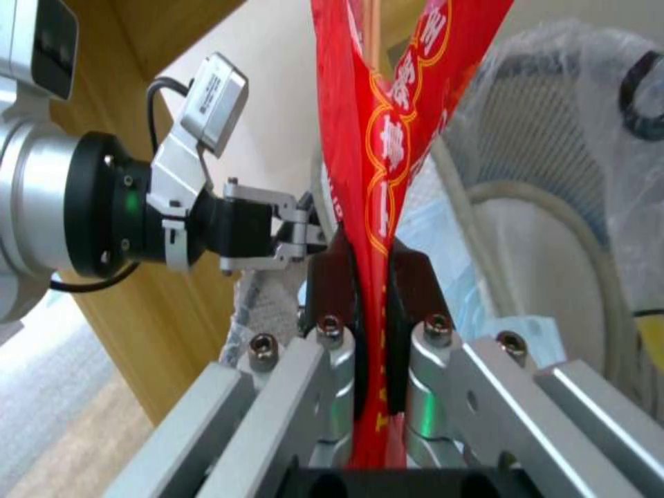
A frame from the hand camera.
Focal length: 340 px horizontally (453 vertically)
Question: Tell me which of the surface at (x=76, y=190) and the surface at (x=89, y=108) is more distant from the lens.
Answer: surface at (x=89, y=108)

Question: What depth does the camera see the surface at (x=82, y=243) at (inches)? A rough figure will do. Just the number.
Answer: 8

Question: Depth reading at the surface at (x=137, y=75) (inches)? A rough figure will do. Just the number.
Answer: 32

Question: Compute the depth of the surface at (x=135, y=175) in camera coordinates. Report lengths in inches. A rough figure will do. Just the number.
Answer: 8

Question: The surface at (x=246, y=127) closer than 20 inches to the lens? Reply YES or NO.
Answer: NO

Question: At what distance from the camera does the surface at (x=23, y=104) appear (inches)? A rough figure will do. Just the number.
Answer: 7

